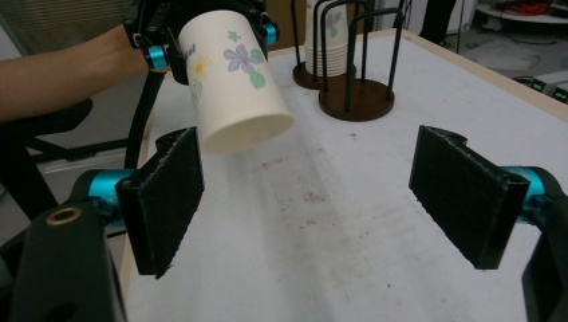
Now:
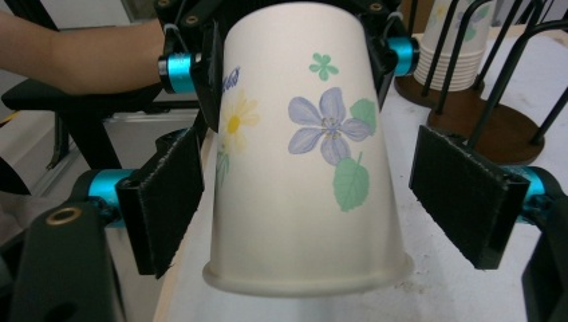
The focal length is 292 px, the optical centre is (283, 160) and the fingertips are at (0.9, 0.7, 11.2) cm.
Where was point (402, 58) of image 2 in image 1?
[270, 33]
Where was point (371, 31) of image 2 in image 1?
[252, 22]
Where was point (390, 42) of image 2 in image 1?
[263, 26]
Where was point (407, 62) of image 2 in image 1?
[274, 35]
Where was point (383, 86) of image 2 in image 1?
[263, 45]
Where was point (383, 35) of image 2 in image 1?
[259, 23]
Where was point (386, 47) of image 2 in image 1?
[261, 28]
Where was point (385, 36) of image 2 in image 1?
[260, 24]
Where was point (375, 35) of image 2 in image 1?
[255, 23]
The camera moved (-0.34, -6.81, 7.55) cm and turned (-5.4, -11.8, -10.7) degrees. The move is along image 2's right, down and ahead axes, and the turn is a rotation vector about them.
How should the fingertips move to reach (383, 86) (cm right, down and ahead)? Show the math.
Same point in image 1: (263, 45)
Lens distortion: small
Corrected for the turn = (263, 45) rotated by (5.4, 11.8, 10.7) degrees = (349, 14)
Shift in y = 14 - 86 = -72 px
Pixels from centre = 14 - 160 = -146 px
Depth = (focal length * move down - pixels from centre * move ahead) / shift = (292 * (-6.81) - (-146) * 7.55) / (-72) = (-1988.52 - (-1102.3)) / (-72) = -886.22 / (-72) = 12.3 cm
Right of the camera = (x - centre x) * depth / focal length = (383 - 283) * 12.3 / 292 = 4.2 cm
Down from the camera = (y - centre y) * depth / focal length = (86 - 160) * 12.3 / 292 = -3.1 cm
From the fingertips = (right, down, depth) - fingertips = (4.2, -3.1, 12.3) - (0.9, 0.7, 11.2) = (3.3, -3.8, 1.1) cm
Between the fingers? no
